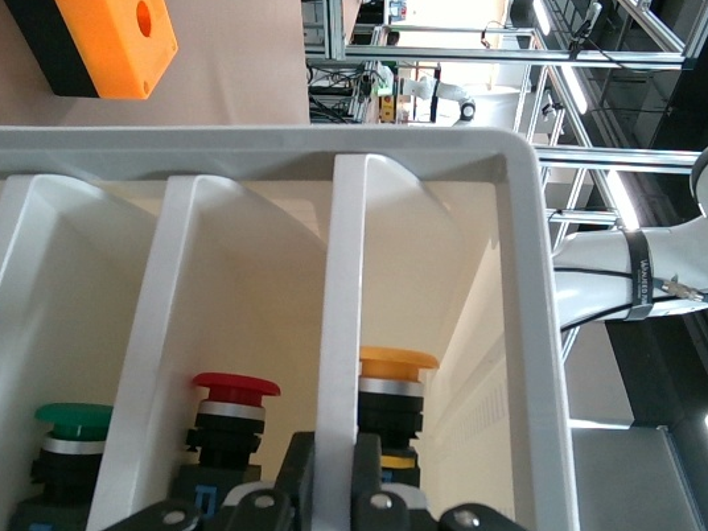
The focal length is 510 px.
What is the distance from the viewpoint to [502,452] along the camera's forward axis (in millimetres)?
176

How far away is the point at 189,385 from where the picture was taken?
8.46 inches

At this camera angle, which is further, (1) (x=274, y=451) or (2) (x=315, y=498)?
(1) (x=274, y=451)

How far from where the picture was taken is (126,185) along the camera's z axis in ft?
0.730

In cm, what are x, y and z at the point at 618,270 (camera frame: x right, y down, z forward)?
(30.0, 0.5, 57.1)

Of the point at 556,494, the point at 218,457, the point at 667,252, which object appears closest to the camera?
the point at 556,494

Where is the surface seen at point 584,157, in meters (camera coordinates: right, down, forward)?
(0.556, -0.259, 1.228)

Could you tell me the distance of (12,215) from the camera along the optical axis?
0.202m

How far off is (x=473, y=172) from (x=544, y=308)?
2.52 inches

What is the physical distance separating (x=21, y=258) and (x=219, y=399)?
9.6cm

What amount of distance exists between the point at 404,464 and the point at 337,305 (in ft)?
0.250

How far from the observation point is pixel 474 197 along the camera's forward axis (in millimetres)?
214

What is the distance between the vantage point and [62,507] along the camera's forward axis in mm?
204

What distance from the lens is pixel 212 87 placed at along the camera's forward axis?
637 mm

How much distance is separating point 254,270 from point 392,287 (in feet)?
0.232

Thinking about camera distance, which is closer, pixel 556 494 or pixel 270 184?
pixel 556 494

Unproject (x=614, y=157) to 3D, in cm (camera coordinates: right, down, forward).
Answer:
(62.5, -25.8, 121.7)

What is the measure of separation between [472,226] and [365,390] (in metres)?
0.086

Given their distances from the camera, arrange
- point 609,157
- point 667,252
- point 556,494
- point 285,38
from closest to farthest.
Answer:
point 556,494, point 667,252, point 285,38, point 609,157

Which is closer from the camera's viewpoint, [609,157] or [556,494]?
[556,494]

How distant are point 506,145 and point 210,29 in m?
0.543

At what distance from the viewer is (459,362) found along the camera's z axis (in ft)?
0.912

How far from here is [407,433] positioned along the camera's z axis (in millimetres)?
208
